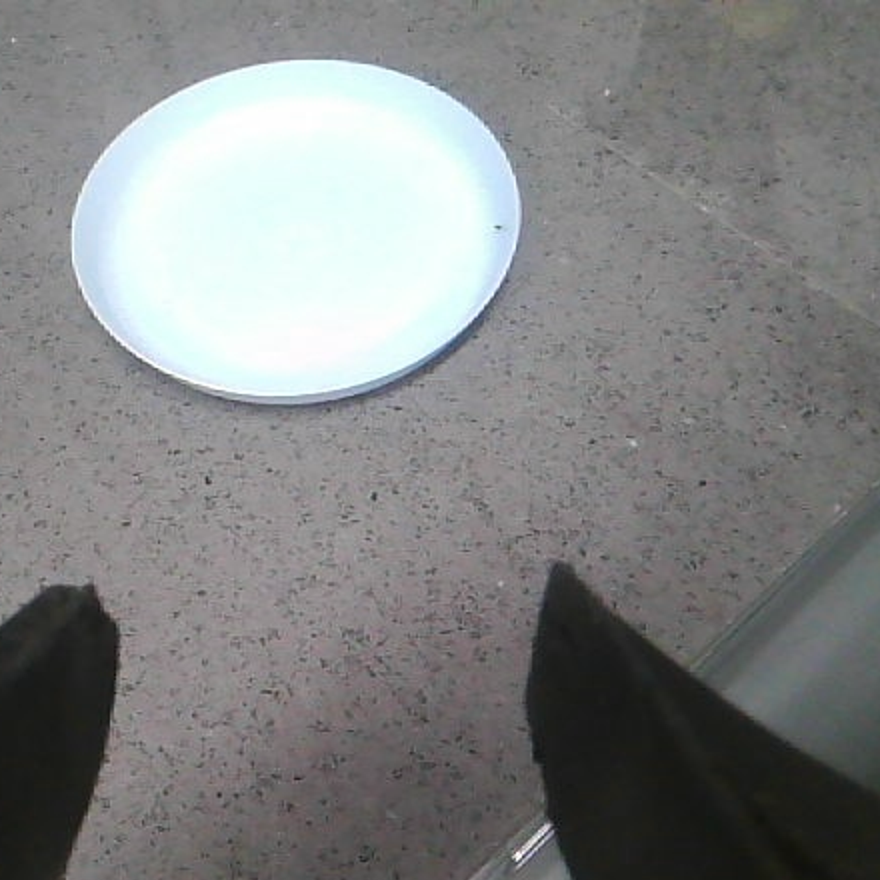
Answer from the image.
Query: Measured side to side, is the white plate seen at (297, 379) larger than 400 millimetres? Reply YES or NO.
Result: NO
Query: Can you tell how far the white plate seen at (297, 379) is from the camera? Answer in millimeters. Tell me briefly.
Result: Somewhere near 374 millimetres.
